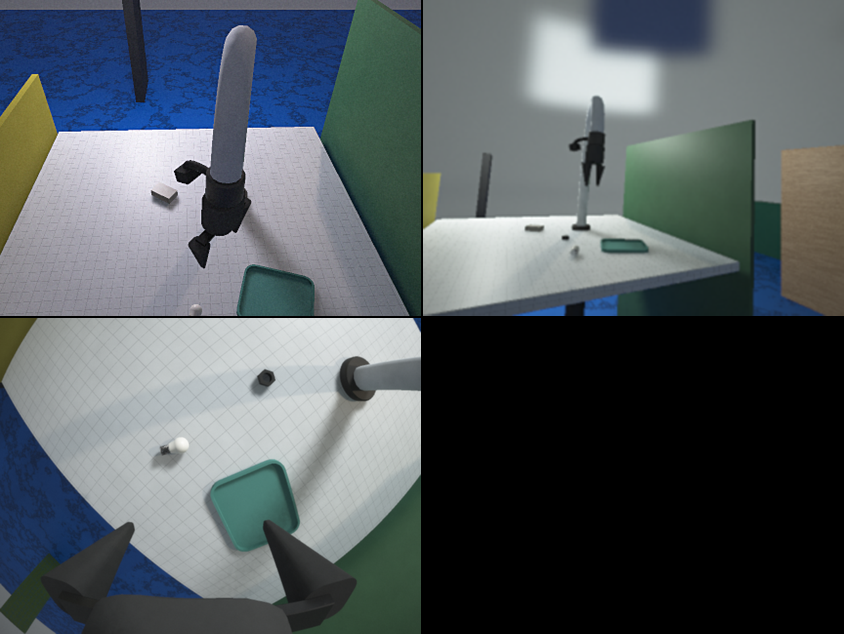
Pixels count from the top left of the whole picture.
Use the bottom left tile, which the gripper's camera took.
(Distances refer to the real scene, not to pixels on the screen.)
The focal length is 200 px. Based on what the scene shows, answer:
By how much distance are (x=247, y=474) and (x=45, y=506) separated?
5.445 feet

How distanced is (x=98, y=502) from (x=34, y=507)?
1.527 meters

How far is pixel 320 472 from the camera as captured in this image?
35.3cm

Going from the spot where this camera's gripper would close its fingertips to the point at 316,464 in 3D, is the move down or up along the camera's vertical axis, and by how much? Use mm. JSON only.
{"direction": "up", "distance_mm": 57}

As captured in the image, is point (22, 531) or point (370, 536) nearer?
point (370, 536)

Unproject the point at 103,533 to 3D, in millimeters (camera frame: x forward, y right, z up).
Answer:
(1271, -777, -416)

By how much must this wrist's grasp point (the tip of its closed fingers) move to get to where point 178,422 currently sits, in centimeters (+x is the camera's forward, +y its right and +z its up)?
(18.8, -4.4, 12.6)

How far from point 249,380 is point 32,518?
6.460ft

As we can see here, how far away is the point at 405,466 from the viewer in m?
0.345

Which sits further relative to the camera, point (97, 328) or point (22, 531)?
point (22, 531)

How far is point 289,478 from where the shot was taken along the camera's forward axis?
357 millimetres

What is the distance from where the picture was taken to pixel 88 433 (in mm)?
332

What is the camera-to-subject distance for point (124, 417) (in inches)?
12.76

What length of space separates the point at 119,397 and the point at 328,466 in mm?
411

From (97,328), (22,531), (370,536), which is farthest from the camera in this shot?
(22,531)

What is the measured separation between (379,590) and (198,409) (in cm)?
56.4

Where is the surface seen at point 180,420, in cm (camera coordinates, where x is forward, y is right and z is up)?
(32.7, -5.1, 9.3)

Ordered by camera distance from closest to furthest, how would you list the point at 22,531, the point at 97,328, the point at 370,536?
the point at 97,328 < the point at 370,536 < the point at 22,531

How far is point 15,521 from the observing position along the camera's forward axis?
1291 mm

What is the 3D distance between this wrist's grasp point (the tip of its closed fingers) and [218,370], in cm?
26.6

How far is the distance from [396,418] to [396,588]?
391 mm

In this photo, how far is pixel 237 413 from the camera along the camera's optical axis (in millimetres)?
323

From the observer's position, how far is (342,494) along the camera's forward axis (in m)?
0.368

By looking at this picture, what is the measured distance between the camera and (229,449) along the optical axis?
34.1 centimetres

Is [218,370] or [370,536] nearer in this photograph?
[218,370]

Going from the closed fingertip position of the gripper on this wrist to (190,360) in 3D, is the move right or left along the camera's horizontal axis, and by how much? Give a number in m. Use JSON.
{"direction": "left", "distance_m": 0.025}

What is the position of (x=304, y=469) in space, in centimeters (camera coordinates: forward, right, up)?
(35.1, 17.7, 1.2)
